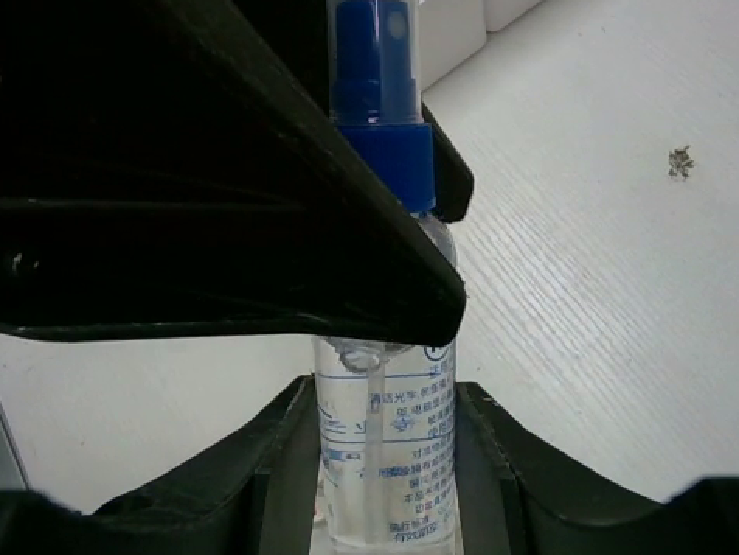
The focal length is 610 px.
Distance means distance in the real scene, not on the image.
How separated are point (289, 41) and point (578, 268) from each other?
0.257 metres

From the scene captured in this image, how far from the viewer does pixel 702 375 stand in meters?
0.307

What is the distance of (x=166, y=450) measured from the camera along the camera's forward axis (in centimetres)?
36.6

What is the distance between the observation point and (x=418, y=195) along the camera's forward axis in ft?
0.377

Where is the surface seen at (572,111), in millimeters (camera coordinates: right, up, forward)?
(127, 104, 384)

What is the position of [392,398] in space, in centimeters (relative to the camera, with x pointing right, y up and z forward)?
(0.5, -2.5, 12.3)

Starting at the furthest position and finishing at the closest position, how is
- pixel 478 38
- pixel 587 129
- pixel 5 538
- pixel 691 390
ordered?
pixel 478 38, pixel 587 129, pixel 691 390, pixel 5 538

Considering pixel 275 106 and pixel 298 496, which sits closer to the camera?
pixel 275 106

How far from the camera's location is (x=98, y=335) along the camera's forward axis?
0.335 ft

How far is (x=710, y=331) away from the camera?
31.4 centimetres

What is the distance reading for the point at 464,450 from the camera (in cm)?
11.7

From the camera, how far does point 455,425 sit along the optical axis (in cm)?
13.2

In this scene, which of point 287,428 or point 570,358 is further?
point 570,358

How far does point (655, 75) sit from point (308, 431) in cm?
35.5

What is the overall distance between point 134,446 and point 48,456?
61 millimetres

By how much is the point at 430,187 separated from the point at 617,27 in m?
0.350

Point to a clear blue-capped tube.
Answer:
(384, 404)

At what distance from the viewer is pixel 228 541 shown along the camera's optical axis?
67mm
